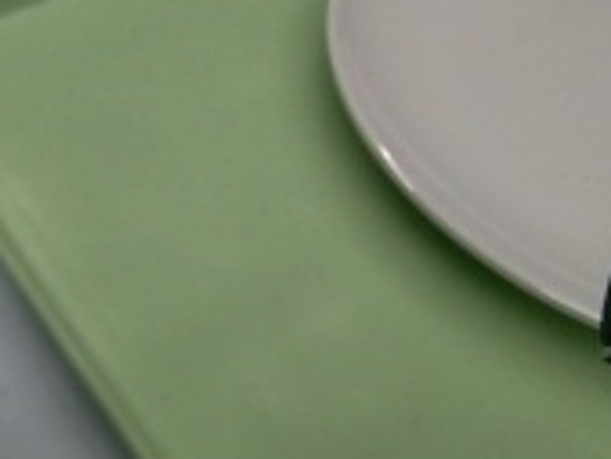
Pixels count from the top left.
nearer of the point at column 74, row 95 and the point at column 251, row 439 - the point at column 251, row 439
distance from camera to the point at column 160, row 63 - 9.7 in
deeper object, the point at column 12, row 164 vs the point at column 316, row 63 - the point at column 316, row 63
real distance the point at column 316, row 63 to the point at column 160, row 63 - 2.0 in
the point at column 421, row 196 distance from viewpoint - 8.8 in
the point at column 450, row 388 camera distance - 7.9 in
